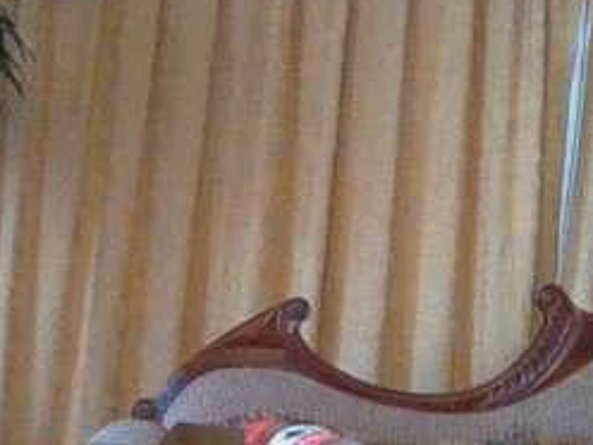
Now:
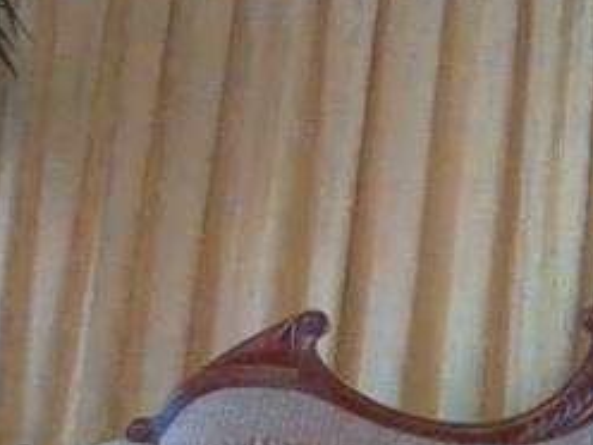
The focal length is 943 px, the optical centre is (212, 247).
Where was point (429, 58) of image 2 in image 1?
[394, 69]
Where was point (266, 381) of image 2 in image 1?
[256, 362]
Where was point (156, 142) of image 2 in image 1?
[148, 151]
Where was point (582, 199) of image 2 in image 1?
[535, 193]
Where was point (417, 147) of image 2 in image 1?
[385, 150]
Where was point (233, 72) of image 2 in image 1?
[216, 86]
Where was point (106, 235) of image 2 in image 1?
[104, 237]
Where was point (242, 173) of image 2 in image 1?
[228, 177]
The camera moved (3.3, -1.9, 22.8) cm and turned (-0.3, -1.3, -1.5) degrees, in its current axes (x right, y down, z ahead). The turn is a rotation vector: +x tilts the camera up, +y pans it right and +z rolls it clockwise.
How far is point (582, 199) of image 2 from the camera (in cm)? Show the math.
In image 1: (535, 193)
Lens distortion: small
With the camera's turn undone = (535, 193) rotated by (0.3, 1.3, 1.5) degrees = (561, 196)
Parallax in x = 561 - 582 = -21 px
Pixels from centre = 561 - 212 = 349 px
Depth = (focal length · move right - pixels from centre · move ahead) / parallax = (943 · 3.3 - 349 · 22.8) / (-21) = (3111.9 - 7957.2) / (-21) = -4845.3 / (-21) = 230.7 cm
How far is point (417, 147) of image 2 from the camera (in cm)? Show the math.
In image 1: (385, 150)
Lens distortion: small
With the camera's turn undone = (385, 150) rotated by (0.3, 1.3, 1.5) degrees = (410, 149)
Parallax in x = 410 - 417 = -7 px, too small to triangulate
Estimated depth ≈ 234.7 cm
